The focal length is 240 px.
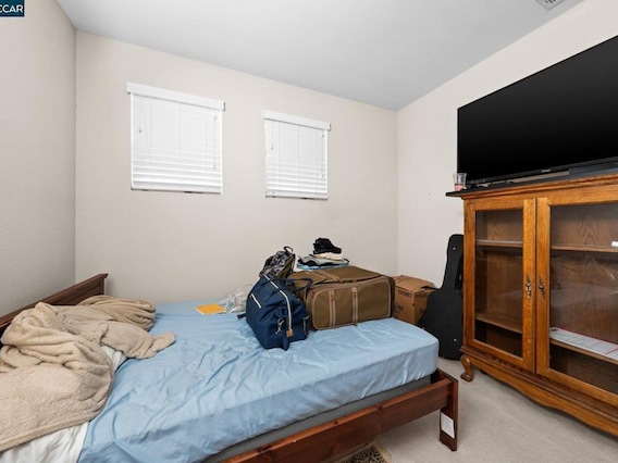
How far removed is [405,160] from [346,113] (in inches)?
34.9

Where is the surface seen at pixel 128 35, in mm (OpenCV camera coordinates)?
(-1351, -1472, 1798)

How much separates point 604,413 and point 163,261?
2794mm

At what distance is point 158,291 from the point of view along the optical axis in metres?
1.98

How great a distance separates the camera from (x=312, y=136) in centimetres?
258

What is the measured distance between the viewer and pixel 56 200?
1.51m

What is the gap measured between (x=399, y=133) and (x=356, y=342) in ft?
8.70

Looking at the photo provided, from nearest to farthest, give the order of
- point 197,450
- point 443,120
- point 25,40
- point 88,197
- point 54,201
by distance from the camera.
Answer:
point 197,450, point 25,40, point 54,201, point 88,197, point 443,120

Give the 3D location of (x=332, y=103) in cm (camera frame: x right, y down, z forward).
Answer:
(25, -140, 266)

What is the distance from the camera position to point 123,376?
94 cm

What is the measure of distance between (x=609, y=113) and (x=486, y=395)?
1816mm

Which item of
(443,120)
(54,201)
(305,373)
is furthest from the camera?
(443,120)

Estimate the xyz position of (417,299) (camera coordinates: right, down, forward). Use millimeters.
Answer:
(1036, 651, 2365)

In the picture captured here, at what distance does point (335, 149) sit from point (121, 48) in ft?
6.57

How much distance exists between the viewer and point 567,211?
1358 millimetres

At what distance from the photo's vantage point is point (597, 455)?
1214 millimetres

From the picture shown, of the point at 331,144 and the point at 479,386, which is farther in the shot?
the point at 331,144

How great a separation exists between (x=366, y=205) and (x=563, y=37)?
188 cm

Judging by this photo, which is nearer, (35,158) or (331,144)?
(35,158)

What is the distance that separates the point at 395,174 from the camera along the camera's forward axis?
3.03 m

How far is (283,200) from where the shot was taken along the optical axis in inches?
96.3

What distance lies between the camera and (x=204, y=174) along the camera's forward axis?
2113 millimetres

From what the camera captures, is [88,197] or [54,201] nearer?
[54,201]
